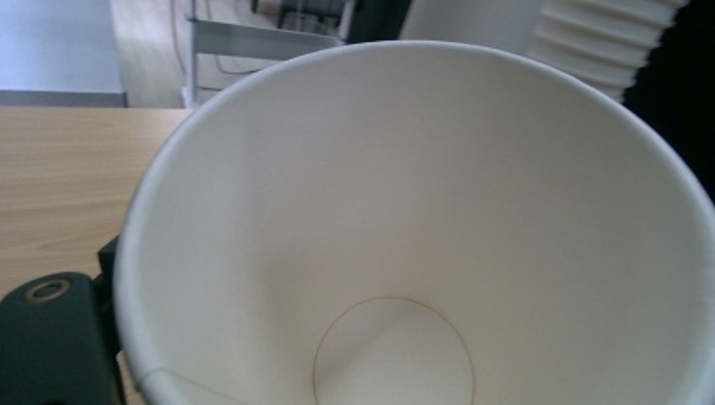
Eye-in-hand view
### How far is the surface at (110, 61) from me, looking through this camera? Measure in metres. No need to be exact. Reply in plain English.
That's 1.5 meters.

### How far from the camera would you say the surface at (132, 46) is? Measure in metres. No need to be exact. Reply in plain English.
Its depth is about 2.1 meters.

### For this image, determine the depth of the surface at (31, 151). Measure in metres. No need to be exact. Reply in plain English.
Looks like 0.3 meters.

